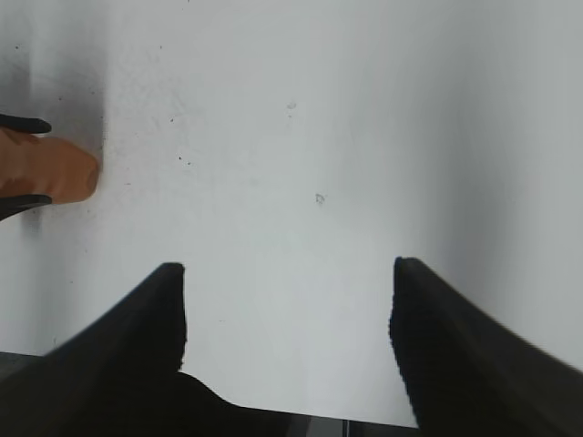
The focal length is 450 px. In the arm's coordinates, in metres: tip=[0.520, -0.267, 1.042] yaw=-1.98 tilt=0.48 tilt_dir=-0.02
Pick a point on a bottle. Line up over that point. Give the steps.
Bottle: at (46, 169)
Where the gripper would land: (343, 236)
Error right in the image ~ -0.232 m
Error up in the image ~ 0.055 m
Image right, in the arm's axes = (cos(yaw), sin(yaw)) = (cos(-1.98), sin(-1.98)) = (-0.398, -0.917)
Image up, in the arm's axes = (-sin(yaw), cos(yaw)) = (0.917, -0.398)
Move = error right * image right + error up * image up = -0.232 * (-0.398, -0.917) + 0.055 * (0.917, -0.398) = (0.143, 0.191) m
Goal = tip + move = (0.520, -0.267) + (0.143, 0.191) = (0.663, -0.076) m
Distance to move = sqrt(0.143**2 + 0.191**2) = 0.239 m
Lined up before moving (within 0.02 m)? 0.239 >= 0.02, so no
